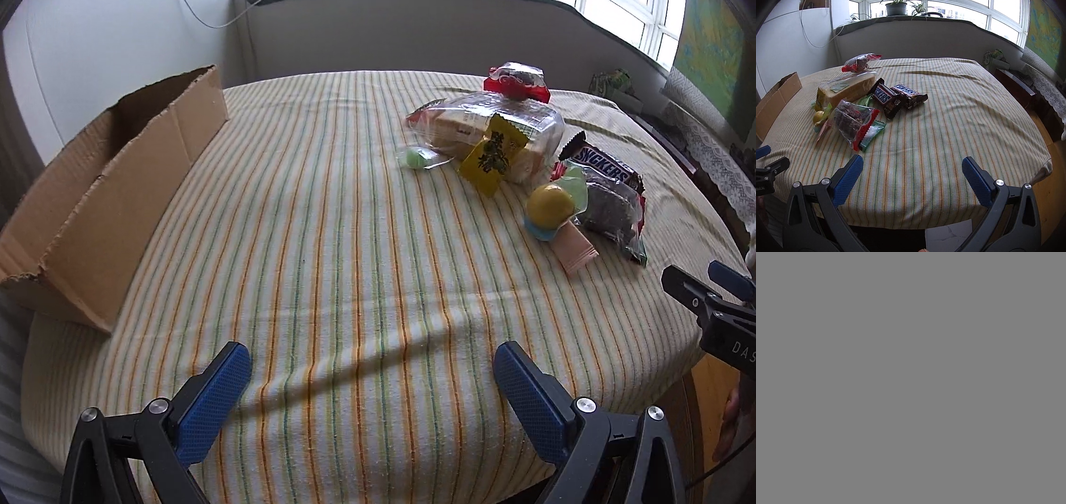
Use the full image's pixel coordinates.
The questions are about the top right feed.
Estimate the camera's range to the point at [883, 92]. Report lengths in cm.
17.4 cm.
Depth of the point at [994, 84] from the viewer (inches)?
10.0 in.
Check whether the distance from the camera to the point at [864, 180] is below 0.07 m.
No.
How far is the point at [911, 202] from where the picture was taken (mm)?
95 mm.
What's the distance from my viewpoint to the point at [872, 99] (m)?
0.196 m.
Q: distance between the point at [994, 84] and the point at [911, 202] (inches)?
12.9 in.
